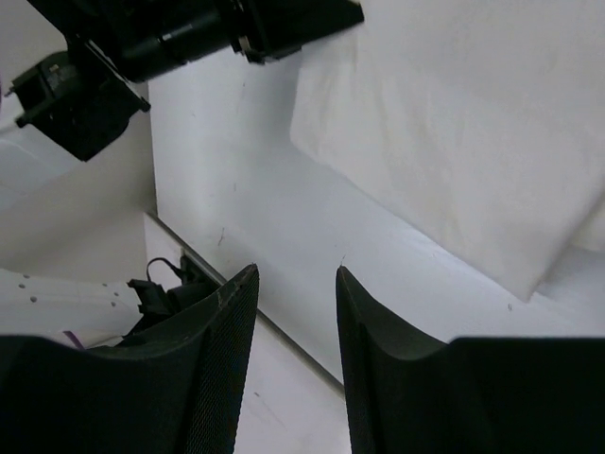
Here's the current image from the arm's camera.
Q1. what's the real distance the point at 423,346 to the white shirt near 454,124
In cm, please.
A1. I'd say 23.5 cm.

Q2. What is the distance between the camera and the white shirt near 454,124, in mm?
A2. Roughly 269 mm from the viewpoint.

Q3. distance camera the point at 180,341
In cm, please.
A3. Approximately 7.5 cm.

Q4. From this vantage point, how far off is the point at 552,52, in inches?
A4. It's roughly 8.5 in from the lens.

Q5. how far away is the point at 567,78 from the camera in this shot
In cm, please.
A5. 21.3 cm, roughly.

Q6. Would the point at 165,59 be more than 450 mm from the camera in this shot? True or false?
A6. false

